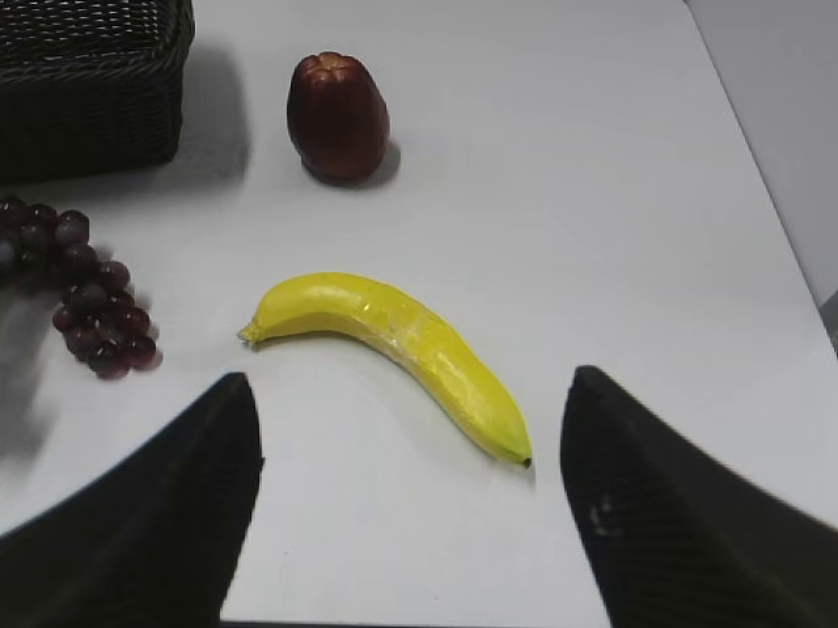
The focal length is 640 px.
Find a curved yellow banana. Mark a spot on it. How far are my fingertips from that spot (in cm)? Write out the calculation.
Where the fingertips would meet: pixel (415, 424), depth: about 12.1 cm
Curved yellow banana: pixel (393, 353), depth: about 35.6 cm
Forward = object depth - fingertip depth = 35.6 - 12.1 = 23.5 cm
Right of the fingertips: about -1.5 cm
Down from the fingertips: about 1.0 cm
Total distance = sqrt(forward^2 + right^2 + down^2) = sqrt(23.5^2 + (-1.5)^2 + 1.0^2) = 23.6 cm
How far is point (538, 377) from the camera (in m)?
0.367
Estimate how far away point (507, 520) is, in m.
0.321
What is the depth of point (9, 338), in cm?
39.2
